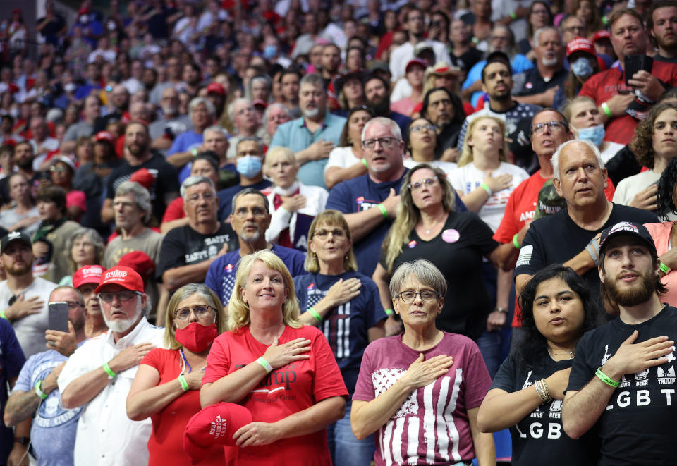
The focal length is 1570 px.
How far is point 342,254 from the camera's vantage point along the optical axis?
376 inches

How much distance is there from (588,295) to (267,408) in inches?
64.9

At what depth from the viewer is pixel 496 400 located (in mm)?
6664

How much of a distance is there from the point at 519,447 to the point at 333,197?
5.24 metres

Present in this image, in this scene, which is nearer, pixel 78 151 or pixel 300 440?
pixel 300 440

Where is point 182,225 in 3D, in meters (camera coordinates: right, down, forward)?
(-1.28, -0.06, 12.88)

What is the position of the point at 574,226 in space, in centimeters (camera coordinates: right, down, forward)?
(120, -3, 798)

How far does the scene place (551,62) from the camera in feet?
50.6

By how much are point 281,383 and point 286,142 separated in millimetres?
8176

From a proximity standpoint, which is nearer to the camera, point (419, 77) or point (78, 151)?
point (419, 77)

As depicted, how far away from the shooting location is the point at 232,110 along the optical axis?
1816 cm

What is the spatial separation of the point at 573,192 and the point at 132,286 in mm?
3041

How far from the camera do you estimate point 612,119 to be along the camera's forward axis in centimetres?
1243

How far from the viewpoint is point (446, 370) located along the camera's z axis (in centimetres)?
713

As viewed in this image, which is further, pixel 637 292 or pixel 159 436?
pixel 159 436

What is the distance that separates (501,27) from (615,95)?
6.20 metres

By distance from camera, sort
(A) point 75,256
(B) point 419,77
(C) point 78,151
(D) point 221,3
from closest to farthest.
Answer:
(A) point 75,256, (B) point 419,77, (C) point 78,151, (D) point 221,3

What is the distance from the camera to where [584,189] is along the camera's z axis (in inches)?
308

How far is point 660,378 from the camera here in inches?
231

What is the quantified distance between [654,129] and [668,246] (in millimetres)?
1811

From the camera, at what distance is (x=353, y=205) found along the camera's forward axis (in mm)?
11516

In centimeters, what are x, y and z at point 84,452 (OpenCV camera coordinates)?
(-146, 126, 903)

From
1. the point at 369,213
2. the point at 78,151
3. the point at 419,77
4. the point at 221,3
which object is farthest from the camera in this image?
the point at 221,3
